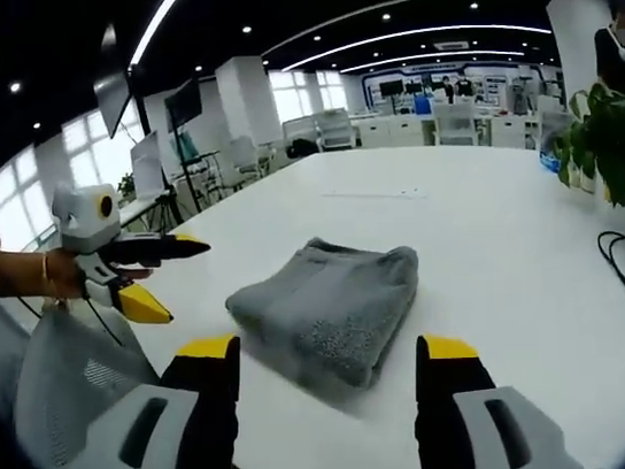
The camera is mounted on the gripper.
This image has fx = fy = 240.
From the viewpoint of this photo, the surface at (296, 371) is 22.6 cm away.
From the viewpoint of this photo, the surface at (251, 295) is 26.8 cm away.
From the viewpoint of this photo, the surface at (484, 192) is 46.1 cm away.
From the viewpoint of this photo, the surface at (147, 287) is 44.8 cm away.
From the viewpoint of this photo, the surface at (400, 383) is 18.4 cm away.
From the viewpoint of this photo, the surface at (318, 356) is 18.8 cm away.
